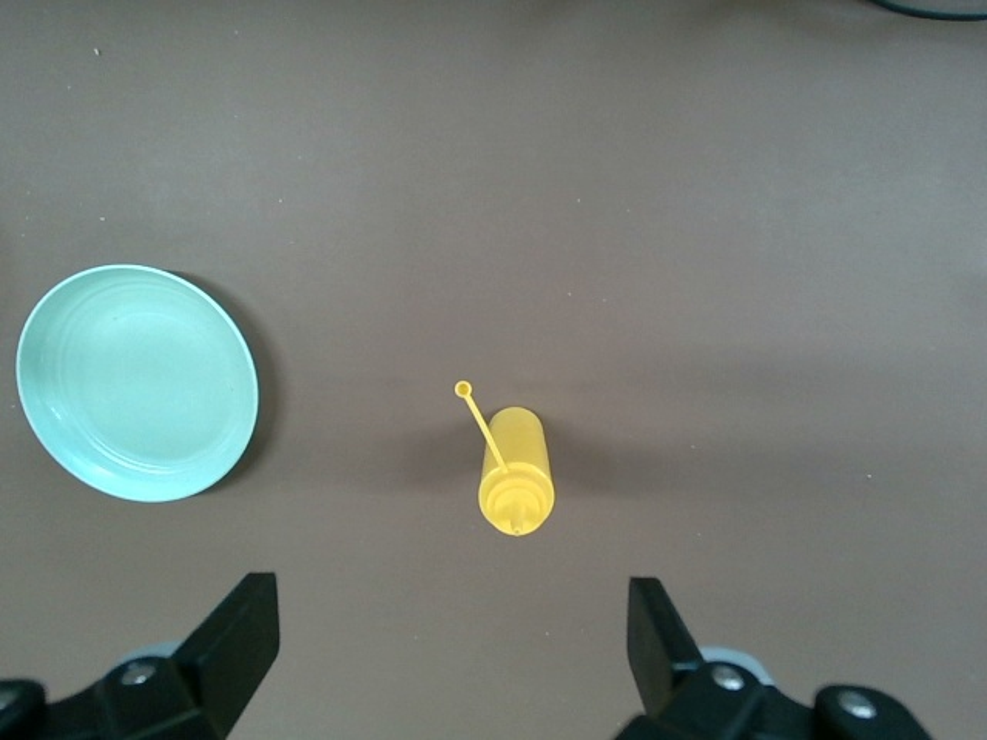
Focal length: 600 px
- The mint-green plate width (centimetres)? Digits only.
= 20
